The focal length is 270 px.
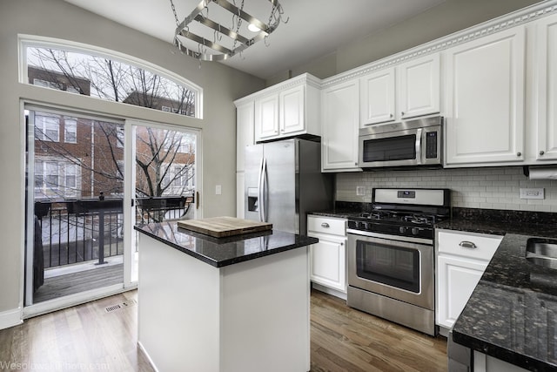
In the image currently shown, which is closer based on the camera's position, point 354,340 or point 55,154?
point 354,340

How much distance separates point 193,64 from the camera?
11.8 ft

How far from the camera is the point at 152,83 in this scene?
132 inches

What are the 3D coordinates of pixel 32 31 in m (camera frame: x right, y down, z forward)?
(-2.27, -1.42, 2.46)

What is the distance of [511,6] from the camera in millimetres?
2352

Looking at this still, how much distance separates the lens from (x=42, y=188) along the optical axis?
2.62 metres

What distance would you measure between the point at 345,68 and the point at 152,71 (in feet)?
8.03

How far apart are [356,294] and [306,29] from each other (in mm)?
2951

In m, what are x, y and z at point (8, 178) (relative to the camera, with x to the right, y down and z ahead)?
(-2.38, -0.07, 2.35)

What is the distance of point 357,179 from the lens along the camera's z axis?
3336 mm

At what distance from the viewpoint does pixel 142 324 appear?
202 centimetres

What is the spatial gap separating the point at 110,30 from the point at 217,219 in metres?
2.54

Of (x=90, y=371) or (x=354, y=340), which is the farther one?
(x=354, y=340)

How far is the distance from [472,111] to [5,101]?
13.2ft

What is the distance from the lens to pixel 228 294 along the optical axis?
125 centimetres

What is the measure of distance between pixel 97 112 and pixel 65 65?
0.53 m

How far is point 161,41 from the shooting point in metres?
3.32

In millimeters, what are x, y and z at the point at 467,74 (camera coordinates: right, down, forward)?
(1605, -945, 2256)

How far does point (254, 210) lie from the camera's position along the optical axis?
12.1ft

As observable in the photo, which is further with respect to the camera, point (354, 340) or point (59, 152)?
point (59, 152)

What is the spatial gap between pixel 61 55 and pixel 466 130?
395cm

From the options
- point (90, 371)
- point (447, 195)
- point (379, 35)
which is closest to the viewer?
point (90, 371)

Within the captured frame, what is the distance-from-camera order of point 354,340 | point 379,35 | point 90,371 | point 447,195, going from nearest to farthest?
point 90,371, point 354,340, point 447,195, point 379,35
